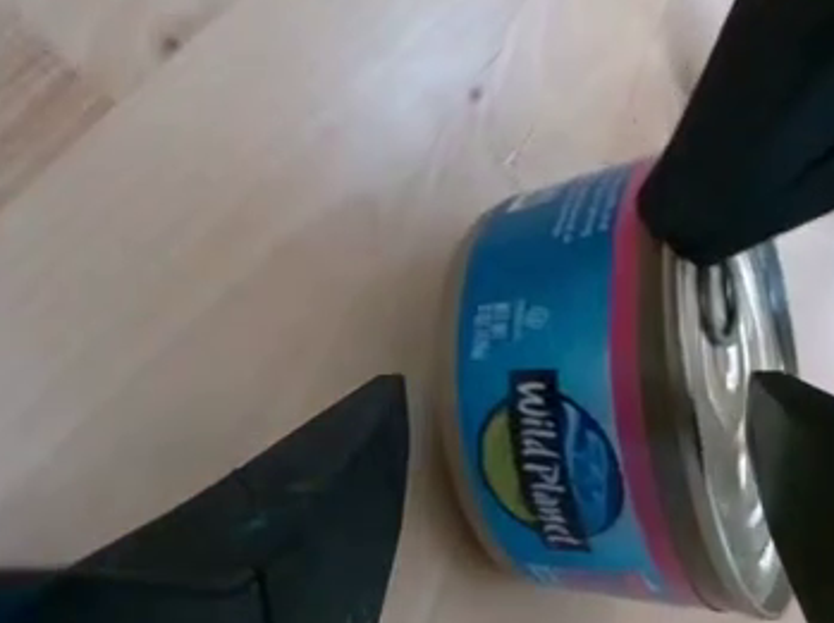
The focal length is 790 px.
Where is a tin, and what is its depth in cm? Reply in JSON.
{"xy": [617, 337], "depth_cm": 11.4}
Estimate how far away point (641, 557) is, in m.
0.120
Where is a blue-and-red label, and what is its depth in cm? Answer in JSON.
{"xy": [553, 421], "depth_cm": 12.1}
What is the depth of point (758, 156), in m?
0.104
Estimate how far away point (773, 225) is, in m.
0.110
